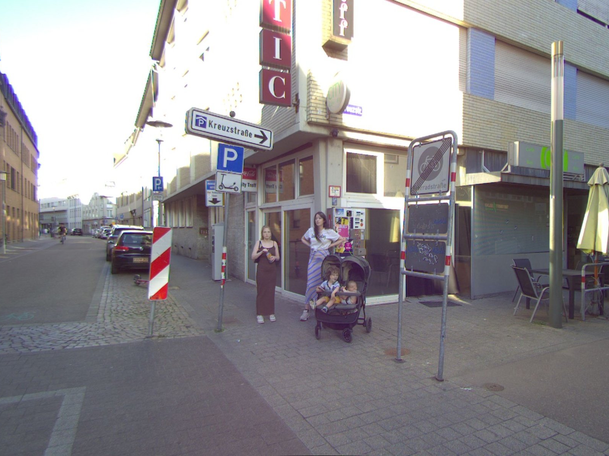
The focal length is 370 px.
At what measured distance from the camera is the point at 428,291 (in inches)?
321

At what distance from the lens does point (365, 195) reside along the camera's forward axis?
7426 mm

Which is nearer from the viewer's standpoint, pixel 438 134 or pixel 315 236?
pixel 438 134

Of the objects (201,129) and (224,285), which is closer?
(201,129)

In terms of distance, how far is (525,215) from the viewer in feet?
30.0

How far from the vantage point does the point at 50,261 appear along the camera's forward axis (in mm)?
15828

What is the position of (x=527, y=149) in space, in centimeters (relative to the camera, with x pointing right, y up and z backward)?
(478, 162, -778)

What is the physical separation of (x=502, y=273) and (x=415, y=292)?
2.36 m

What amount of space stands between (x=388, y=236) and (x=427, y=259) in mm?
561

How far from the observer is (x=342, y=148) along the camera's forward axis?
7.18 meters

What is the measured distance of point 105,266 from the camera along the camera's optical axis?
14.4m

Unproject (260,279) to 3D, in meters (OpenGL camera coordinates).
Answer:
(-0.72, -0.81, -6.25)

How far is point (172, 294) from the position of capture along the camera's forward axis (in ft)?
29.3

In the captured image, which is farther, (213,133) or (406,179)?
(213,133)

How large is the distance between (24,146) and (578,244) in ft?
192

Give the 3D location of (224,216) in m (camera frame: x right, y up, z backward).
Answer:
(-2.37, 0.34, -11.34)

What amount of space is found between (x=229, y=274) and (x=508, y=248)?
779 cm

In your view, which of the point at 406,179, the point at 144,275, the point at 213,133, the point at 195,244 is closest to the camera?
the point at 406,179

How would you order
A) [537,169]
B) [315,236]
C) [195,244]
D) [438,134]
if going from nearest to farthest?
[438,134]
[315,236]
[537,169]
[195,244]

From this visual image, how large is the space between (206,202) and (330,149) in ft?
18.3

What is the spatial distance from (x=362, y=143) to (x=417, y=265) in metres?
3.76

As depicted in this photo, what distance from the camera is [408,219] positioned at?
4.37 m

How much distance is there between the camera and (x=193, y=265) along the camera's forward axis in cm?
1497
